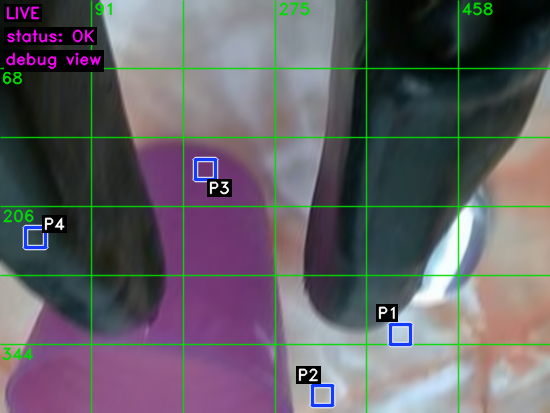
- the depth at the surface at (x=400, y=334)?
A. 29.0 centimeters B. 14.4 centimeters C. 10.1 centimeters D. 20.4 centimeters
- A.
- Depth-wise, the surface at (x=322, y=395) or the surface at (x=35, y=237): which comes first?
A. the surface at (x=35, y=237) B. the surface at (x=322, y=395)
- A.
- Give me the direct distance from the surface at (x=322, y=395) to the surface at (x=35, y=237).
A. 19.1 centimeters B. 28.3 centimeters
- B.
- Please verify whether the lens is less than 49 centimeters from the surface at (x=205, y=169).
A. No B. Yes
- B.
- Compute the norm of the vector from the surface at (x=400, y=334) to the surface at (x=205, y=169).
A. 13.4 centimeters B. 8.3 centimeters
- A.
